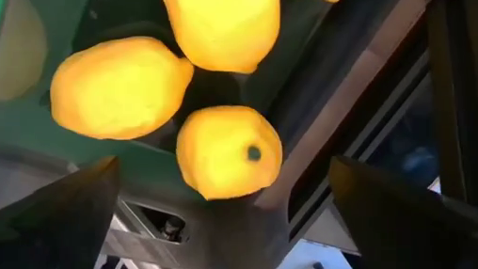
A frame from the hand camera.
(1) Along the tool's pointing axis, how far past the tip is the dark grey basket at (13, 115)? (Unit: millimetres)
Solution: 71mm
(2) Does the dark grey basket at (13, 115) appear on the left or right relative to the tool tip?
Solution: Left
